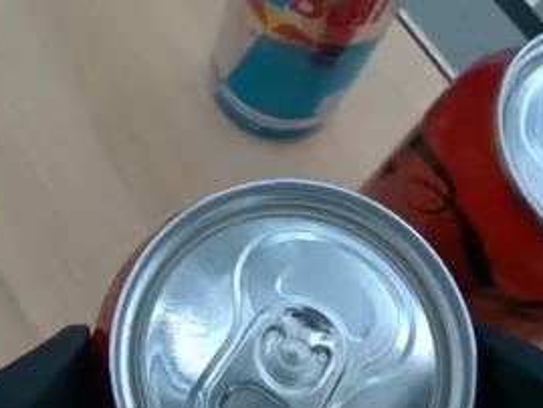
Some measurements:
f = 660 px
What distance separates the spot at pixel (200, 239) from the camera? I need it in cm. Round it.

About 10 cm.

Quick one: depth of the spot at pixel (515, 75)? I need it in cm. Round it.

Roughly 14 cm from the viewpoint.

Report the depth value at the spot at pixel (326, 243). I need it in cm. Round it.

10 cm or so.

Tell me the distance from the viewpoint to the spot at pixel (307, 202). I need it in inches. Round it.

4 in from the camera.

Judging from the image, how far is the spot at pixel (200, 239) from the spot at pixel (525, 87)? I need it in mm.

Straight line: 76 mm.

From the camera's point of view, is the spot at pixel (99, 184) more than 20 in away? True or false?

false

